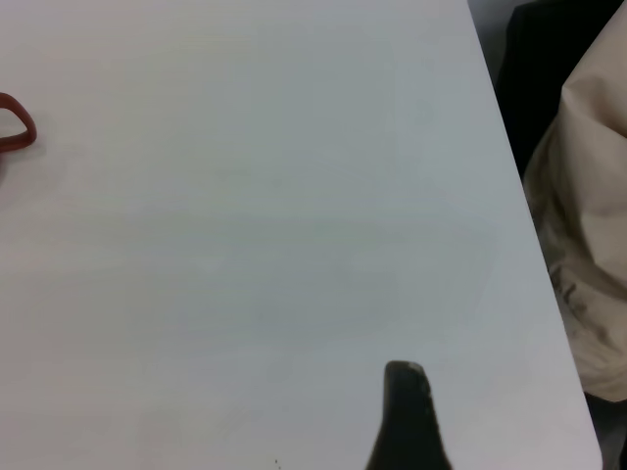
(1) What distance is the point at 34,303 from the camera at? (in metres)
Solution: Somewhere near 0.480 meters.
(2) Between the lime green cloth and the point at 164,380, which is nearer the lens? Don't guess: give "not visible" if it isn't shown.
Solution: not visible
(3) The point at 395,430 to the point at 181,412, how far? (in metres)
Solution: 0.384 meters
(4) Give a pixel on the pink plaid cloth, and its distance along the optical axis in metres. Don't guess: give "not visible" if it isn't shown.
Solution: not visible
